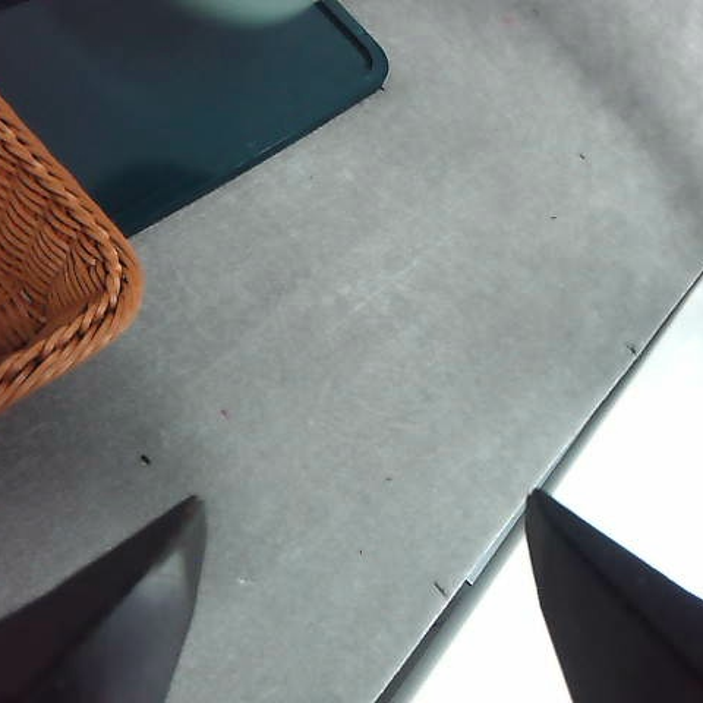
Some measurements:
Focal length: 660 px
<question>How far are the pincers' tips from the dark teal rectangular tray at pixel (157, 98)? Roughly is fine.</question>
<answer>13 inches.</answer>
<question>What's the distance from the claw tips to the wicker basket at pixel (27, 281)? Roughly is fine.</question>
<answer>10 inches.</answer>
